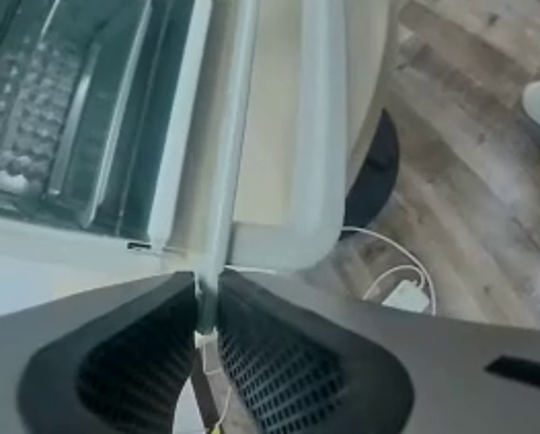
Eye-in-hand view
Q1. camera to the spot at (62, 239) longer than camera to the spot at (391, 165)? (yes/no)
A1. no

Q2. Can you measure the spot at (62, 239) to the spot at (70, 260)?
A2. ~2.1 cm

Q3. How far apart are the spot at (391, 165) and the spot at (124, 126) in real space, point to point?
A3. ~82.4 cm

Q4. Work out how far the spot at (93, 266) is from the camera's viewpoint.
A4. ~25.8 cm

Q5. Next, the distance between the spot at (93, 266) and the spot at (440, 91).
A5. ~100.3 cm

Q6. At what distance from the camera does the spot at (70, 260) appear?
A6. ~23.9 cm

